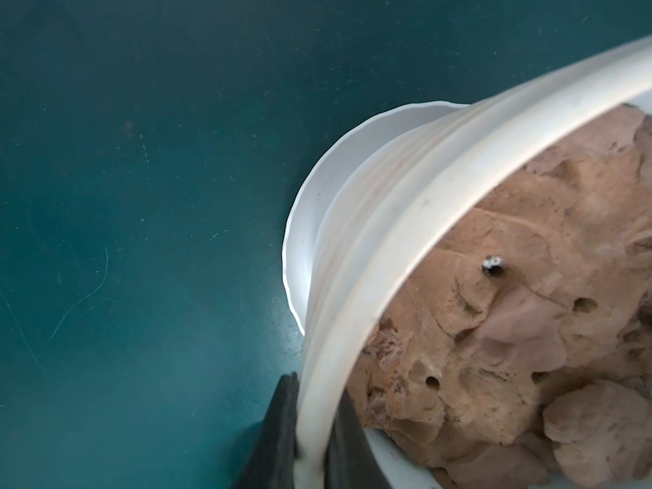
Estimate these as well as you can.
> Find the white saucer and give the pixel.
(298, 236)
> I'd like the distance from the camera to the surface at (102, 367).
Approx. 25.6 cm.
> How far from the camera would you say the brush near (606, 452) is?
I can't answer that: there isn't a brush in the photo.
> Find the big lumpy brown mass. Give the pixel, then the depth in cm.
(540, 296), 11.4 cm
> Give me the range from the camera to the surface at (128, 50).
Approx. 18.9 cm.
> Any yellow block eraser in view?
No.
